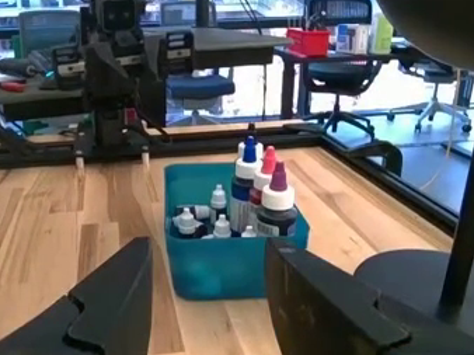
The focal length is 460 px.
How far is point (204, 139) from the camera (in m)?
0.82
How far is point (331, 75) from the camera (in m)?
2.99
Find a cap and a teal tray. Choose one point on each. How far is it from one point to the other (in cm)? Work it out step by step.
Cap: pixel (279, 197), depth ≈ 38.2 cm
Teal tray: pixel (216, 271), depth ≈ 38.9 cm
Gap in the image plane ≈ 8.2 cm
Depth gap = 38.9 - 38.2 = 0.7 cm
Total distance = √(gap in the image plane² + depth gap²) = √(8.2² + 0.7²) = 8.2 cm
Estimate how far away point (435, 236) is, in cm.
50.0
